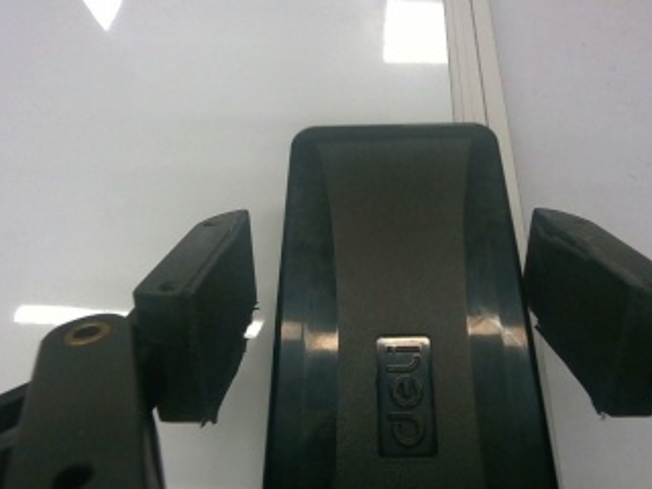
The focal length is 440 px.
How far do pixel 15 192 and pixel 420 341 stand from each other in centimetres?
13.3

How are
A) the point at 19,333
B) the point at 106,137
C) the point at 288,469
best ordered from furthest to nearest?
1. the point at 106,137
2. the point at 19,333
3. the point at 288,469

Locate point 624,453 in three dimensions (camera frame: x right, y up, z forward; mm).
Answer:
(74, -52, 104)

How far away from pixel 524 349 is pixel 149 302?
0.199ft

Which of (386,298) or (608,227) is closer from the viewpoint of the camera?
(386,298)

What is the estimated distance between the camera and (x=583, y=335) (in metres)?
0.073

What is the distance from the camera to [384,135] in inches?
3.72

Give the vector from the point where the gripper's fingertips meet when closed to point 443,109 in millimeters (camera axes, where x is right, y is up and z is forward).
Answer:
(22, 52, 35)

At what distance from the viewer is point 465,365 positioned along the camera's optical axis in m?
0.072

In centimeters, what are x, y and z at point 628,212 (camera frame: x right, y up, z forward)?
(9.7, 1.0, 13.5)

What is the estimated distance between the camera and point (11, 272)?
12.9cm

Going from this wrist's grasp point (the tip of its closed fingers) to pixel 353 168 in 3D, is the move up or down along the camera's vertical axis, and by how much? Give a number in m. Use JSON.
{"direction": "up", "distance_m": 0.022}

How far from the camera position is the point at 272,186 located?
0.435ft

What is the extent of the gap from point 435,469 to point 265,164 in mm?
102

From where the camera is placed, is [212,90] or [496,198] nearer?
[496,198]

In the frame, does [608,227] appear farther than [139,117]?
No

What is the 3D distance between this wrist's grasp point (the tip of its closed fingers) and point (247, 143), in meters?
0.066

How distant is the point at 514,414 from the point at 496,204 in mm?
39

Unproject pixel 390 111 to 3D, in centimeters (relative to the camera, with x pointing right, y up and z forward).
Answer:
(2.2, 4.5, 14.7)

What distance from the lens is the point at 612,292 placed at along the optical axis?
0.218 ft

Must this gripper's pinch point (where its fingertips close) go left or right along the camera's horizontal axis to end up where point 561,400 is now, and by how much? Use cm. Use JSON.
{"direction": "right", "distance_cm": 4.4}

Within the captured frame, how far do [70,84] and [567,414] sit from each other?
0.189 m

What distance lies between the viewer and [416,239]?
83 millimetres

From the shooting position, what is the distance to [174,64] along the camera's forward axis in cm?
16.3

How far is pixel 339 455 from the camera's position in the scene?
0.222ft

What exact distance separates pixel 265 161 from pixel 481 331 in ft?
0.296

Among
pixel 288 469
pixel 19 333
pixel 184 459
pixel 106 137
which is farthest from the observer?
pixel 106 137
